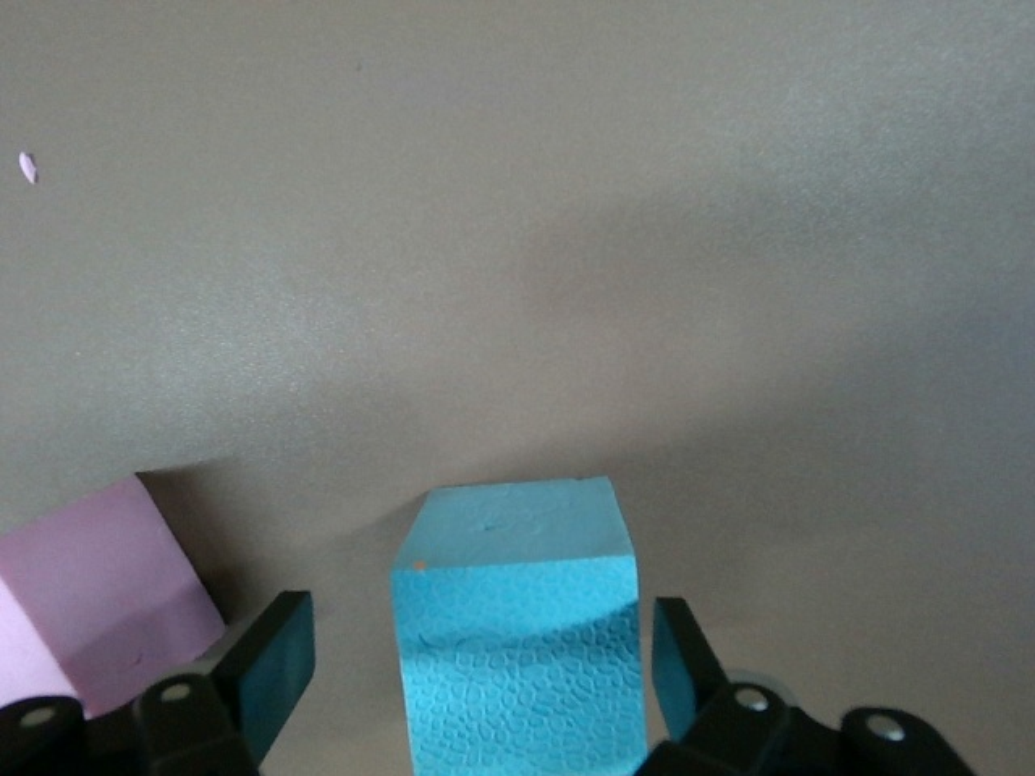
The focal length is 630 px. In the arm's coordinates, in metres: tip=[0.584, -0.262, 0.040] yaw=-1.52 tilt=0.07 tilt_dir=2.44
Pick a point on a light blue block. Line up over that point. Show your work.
Light blue block: pixel (515, 566)
Spot straight below the gripper: (483, 631)
Error right in the image: about 0.009 m
Error up in the image: about 0.024 m
Image right, in the arm's axes = (cos(yaw), sin(yaw)) = (cos(-1.52), sin(-1.52)) = (0.051, -0.999)
Image up, in the arm's axes = (-sin(yaw), cos(yaw)) = (0.999, 0.051)
Move = error right * image right + error up * image up = 0.009 * (0.051, -0.999) + 0.024 * (0.999, 0.051) = (0.024, -0.008) m
New position = tip + move = (0.584, -0.262) + (0.024, -0.008) = (0.608, -0.270) m
Length of the move = sqrt(0.024^2 + (-0.008)^2) = 0.025 m
Lined up already (within 0.02 m)? 0.025 >= 0.02, so no
